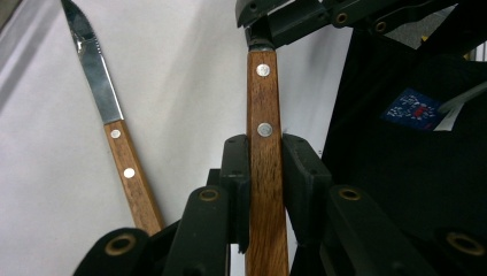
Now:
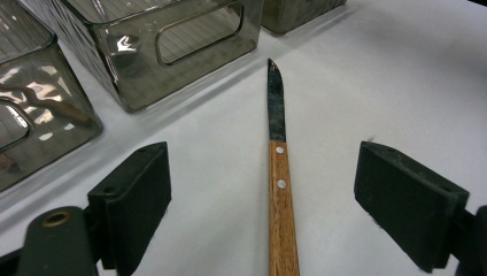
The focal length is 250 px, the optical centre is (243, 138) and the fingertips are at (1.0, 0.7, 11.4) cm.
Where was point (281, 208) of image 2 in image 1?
[136, 198]
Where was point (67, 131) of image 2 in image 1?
out of view
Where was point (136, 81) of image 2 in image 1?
out of view
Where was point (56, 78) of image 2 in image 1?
out of view
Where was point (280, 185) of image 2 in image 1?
[128, 175]
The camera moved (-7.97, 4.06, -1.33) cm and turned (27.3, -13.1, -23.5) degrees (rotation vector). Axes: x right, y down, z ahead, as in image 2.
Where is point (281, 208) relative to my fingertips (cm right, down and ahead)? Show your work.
Match in image 1: (136, 198)
Lens distortion: small
Corrected for the turn = (136, 198) rotated by (-27.3, 13.1, 23.5) degrees = (141, 288)
Shift in x = 141 - 281 = -140 px
Pixels from centre = 141 - 243 = -102 px
Depth = (focal length · move right - pixels from centre · move ahead) / shift = (250 · (-7.97) - (-102) · (-1.33)) / (-140) = (-1992.5 - 135.66) / (-140) = -2128.16 / (-140) = 15.2 cm
Right of the camera = (x - centre x) · depth / focal length = (281 - 243) · 15.2 / 250 = 2.3 cm
Down from the camera = (y - centre y) · depth / focal length = (208 - 138) · 15.2 / 250 = 4.3 cm
From the fingertips = (right, down, depth) - fingertips = (2.3, 4.3, 15.2) - (1.0, 0.7, 11.4) = (1.3, 3.6, 3.8) cm
Is that point where the fingertips would close? no
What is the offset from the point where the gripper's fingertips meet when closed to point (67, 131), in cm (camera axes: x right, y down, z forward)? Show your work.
Match in image 1: out of view, so can't triangulate
Depth by eye ≈ 16.1 cm
Right of the camera ≈ -11.5 cm
Down from the camera ≈ -0.4 cm
From the fingertips = (right, down, depth) - fingertips = (-11.5, -0.4, 16.1) - (1.0, 0.7, 11.4) = (-12.5, -1.1, 4.7) cm
Is that point where the fingertips would close? no
